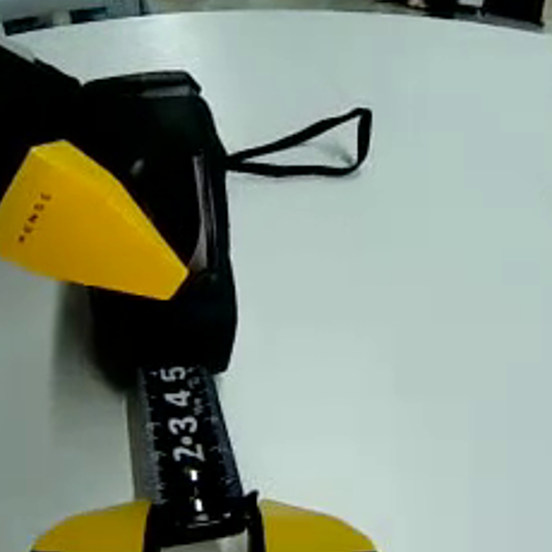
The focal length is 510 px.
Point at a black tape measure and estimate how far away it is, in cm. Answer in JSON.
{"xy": [190, 481], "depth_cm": 11.6}
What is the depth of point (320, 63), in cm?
41.0
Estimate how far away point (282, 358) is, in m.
0.177
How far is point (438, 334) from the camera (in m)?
0.182
